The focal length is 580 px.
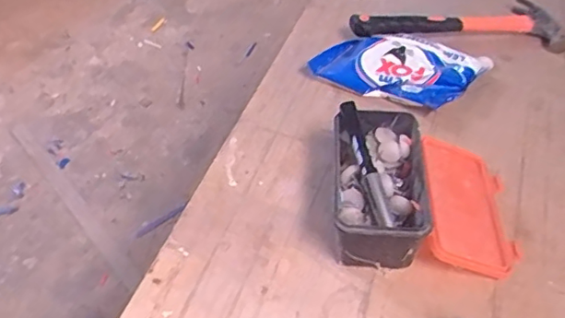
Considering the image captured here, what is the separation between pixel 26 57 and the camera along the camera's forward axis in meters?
2.07

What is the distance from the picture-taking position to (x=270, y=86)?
0.67 m

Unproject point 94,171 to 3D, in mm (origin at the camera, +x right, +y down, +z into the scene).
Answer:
(-521, 36, 1618)

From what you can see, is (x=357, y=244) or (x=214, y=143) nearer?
(x=357, y=244)

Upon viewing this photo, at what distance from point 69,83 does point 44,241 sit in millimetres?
642

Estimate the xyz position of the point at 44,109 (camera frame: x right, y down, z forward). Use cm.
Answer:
(-74.2, -15.5, 182.4)

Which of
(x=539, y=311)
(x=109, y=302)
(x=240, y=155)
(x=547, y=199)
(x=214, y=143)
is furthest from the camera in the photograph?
(x=214, y=143)

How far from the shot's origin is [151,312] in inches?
18.66

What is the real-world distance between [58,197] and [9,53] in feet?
2.62

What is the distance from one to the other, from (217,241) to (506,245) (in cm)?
25.6

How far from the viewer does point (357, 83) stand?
0.66 m

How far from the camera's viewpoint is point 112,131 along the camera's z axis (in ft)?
5.66

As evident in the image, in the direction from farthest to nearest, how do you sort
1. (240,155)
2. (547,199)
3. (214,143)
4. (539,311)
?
(214,143), (240,155), (547,199), (539,311)

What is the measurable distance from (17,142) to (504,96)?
147.1 cm

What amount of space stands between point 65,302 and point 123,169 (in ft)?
1.31

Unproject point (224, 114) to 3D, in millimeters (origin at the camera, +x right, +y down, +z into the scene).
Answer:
(-174, -133, 1740)

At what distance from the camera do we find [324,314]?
1.542 ft

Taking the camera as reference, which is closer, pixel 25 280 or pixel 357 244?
pixel 357 244

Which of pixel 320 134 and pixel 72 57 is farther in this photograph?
pixel 72 57

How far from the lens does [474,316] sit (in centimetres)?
46.0

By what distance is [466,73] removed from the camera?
66.7 centimetres

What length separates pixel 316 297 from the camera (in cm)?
48.1

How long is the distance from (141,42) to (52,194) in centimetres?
66.7
